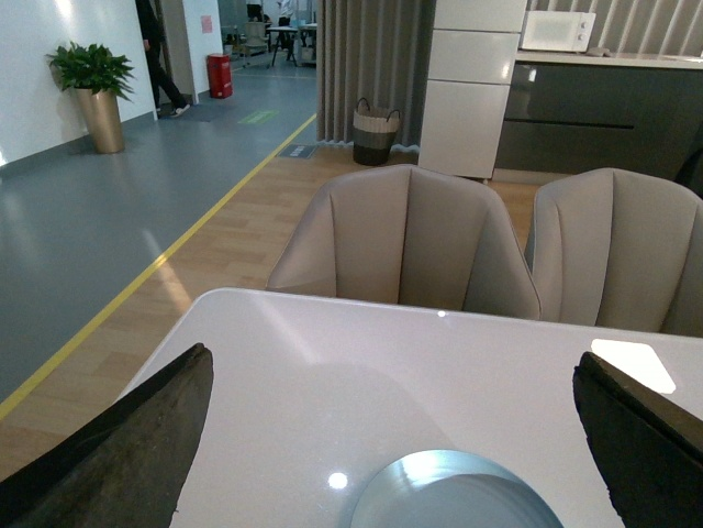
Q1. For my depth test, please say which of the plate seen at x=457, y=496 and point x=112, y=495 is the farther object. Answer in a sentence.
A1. I'd go with the plate seen at x=457, y=496.

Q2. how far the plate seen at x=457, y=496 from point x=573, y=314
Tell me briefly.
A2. approx 0.55 m

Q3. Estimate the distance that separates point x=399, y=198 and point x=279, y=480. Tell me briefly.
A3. About 0.51 m apart.

